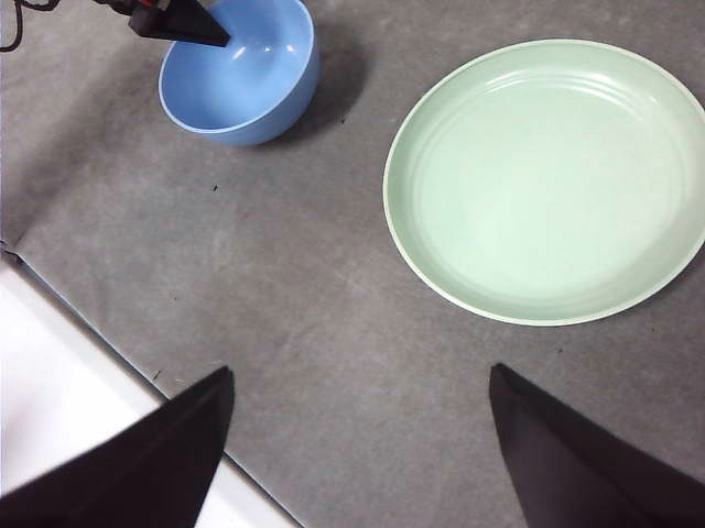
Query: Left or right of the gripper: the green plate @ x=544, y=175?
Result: right
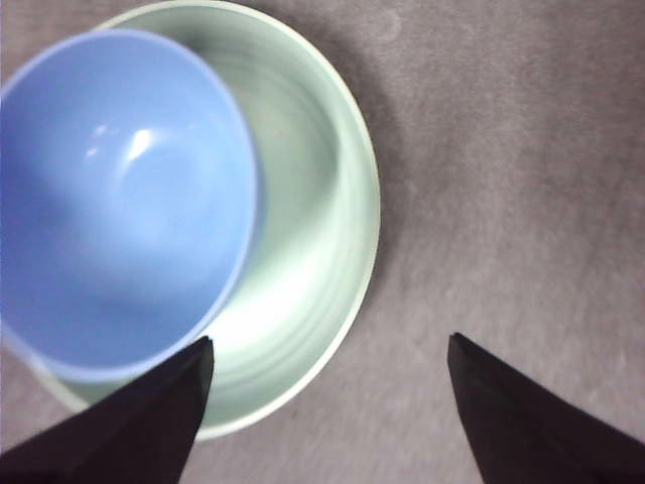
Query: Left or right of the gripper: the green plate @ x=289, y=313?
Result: left
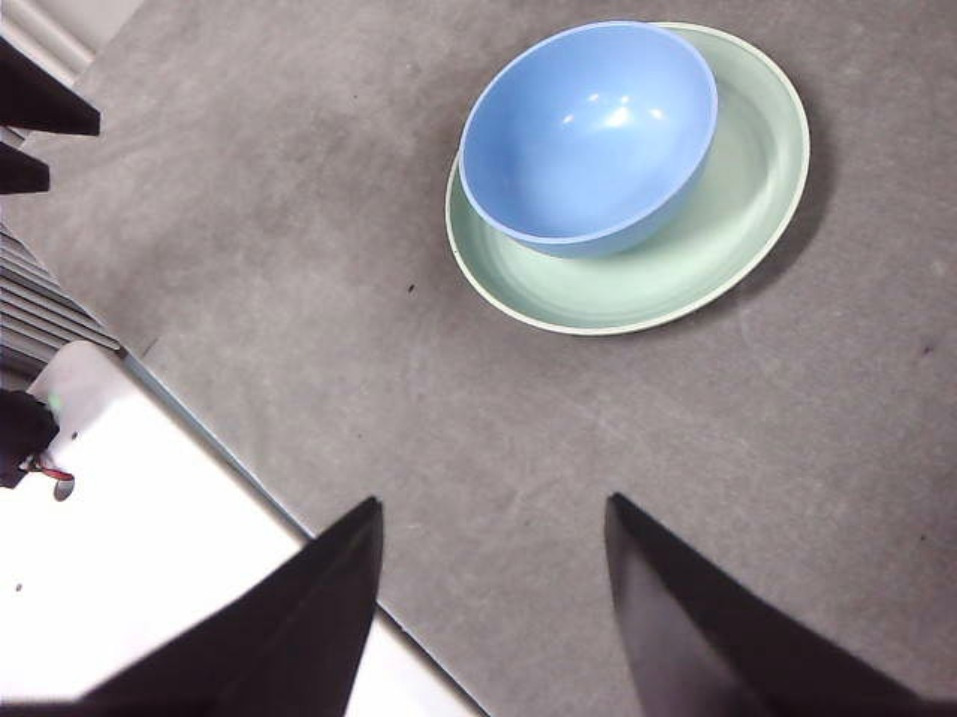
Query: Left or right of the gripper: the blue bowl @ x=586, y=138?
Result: right
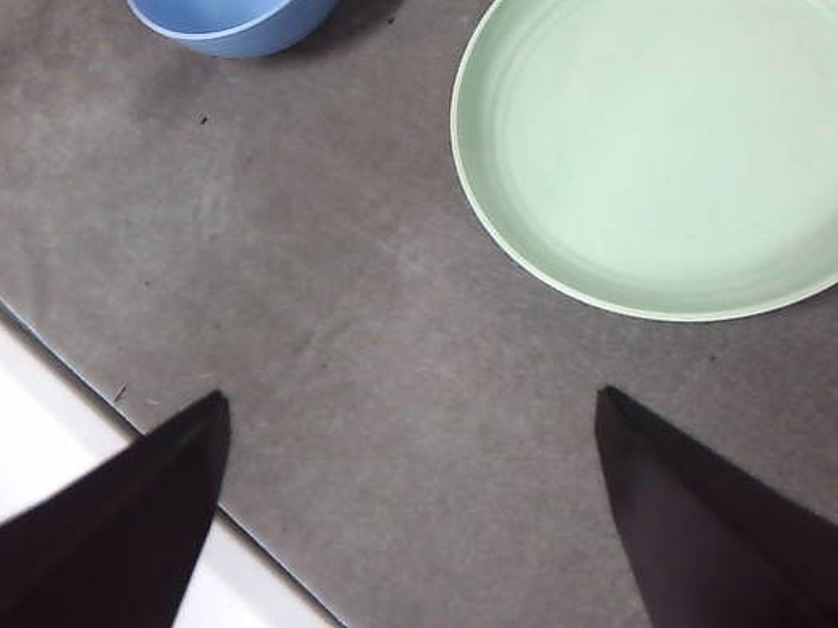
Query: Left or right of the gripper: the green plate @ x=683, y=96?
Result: right
